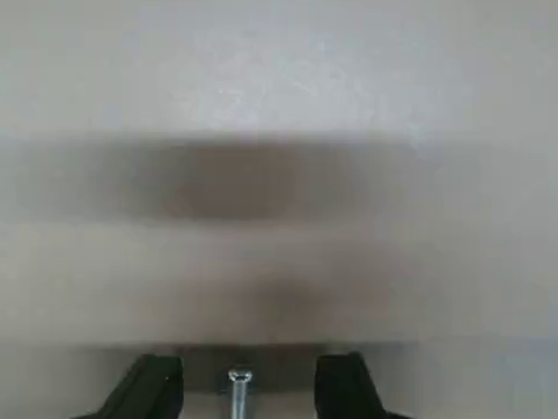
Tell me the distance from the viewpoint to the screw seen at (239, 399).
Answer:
163 mm
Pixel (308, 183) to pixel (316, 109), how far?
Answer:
25 mm
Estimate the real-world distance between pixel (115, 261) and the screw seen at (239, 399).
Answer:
68 mm
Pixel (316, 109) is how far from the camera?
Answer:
154 mm
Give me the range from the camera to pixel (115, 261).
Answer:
160 mm
